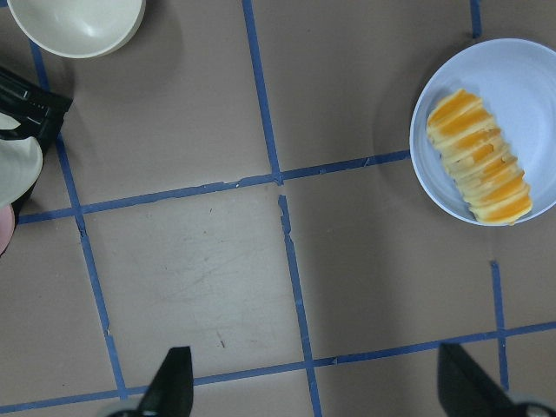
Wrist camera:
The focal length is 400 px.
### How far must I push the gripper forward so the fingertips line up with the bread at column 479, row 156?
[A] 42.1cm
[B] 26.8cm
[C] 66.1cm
B

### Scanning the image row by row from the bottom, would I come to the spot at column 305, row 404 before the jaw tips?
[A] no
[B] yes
B

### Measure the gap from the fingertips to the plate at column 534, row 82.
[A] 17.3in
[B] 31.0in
A

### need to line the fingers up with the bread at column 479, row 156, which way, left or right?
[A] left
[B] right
B

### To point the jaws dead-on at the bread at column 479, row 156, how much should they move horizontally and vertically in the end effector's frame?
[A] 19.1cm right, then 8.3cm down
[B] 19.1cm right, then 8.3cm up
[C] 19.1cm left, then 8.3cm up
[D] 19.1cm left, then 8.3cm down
B

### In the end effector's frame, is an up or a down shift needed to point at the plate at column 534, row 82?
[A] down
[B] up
B

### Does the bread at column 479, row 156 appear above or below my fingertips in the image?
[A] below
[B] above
B

